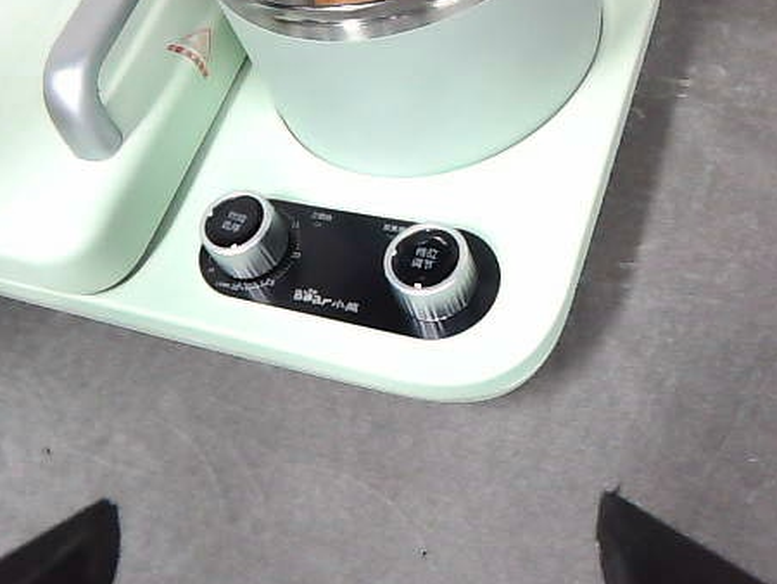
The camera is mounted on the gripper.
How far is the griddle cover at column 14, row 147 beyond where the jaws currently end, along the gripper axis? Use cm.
27.3 cm.
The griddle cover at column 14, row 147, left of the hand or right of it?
Left.
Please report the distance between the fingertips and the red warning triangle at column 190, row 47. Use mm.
306 mm.
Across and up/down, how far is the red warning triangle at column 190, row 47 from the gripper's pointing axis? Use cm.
7.9 cm to the left and 6.6 cm up.
